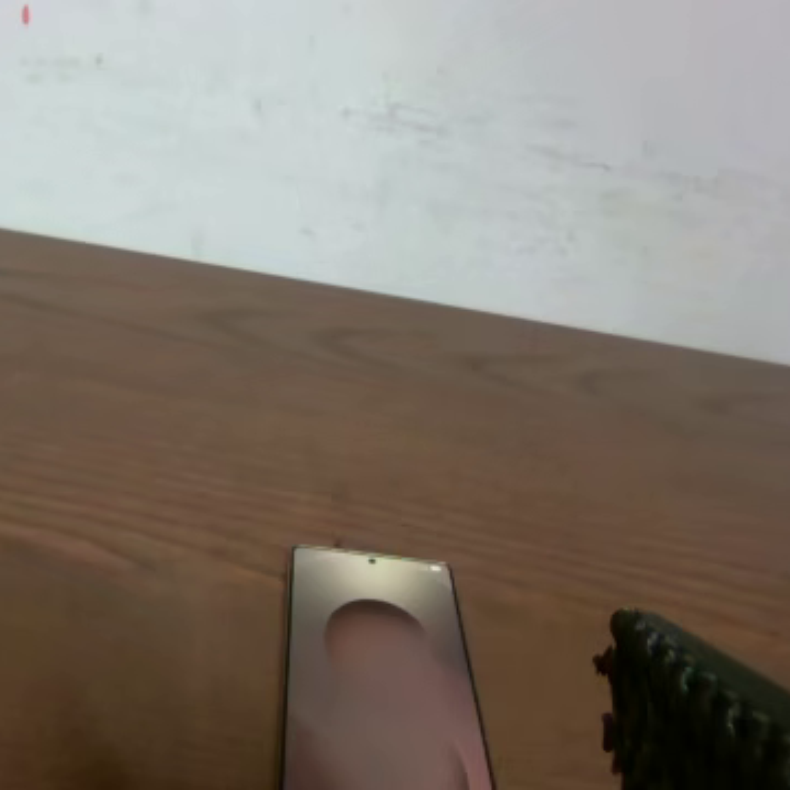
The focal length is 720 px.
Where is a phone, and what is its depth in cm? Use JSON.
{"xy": [380, 714], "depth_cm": 27.6}
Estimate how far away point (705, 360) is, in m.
0.636
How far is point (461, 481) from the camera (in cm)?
41.3
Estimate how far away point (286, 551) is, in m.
0.341
